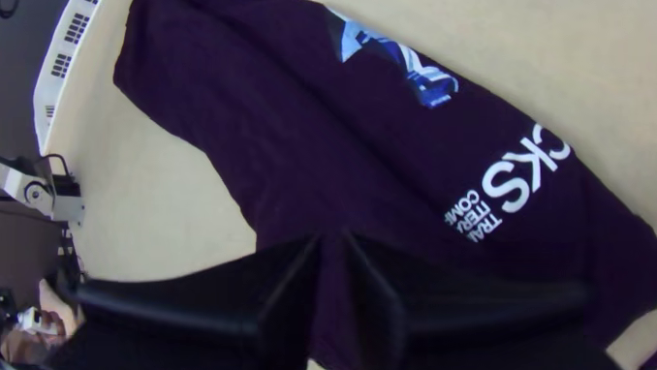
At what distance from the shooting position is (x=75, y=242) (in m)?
0.500

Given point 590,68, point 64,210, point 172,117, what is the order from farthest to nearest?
point 64,210 > point 172,117 > point 590,68

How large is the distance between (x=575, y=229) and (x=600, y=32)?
14.6 centimetres

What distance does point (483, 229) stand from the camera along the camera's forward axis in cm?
15.9

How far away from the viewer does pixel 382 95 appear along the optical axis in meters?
0.198

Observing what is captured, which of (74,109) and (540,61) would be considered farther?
(74,109)

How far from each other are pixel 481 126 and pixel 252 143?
158 millimetres

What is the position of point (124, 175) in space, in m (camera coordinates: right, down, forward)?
(-0.280, -0.007, 0.396)

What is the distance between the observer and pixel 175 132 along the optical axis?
326 millimetres

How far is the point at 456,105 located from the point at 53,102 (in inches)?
46.68

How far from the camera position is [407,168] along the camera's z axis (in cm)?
18.6

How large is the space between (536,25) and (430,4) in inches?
3.27

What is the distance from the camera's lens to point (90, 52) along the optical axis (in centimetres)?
51.0

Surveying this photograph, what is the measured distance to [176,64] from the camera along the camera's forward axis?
11.80 inches

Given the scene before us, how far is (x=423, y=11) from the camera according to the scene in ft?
0.725

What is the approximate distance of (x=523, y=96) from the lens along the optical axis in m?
0.189

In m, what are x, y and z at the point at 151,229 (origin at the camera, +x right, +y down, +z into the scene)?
(-0.213, 0.057, 0.361)

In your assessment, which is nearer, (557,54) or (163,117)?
(557,54)

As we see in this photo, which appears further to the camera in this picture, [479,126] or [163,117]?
[163,117]

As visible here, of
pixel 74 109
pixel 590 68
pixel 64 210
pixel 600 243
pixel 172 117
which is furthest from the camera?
pixel 74 109

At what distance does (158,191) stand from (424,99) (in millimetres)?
311

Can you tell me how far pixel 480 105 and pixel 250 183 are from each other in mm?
170

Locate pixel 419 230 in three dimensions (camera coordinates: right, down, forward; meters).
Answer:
(0.049, 0.025, 0.176)
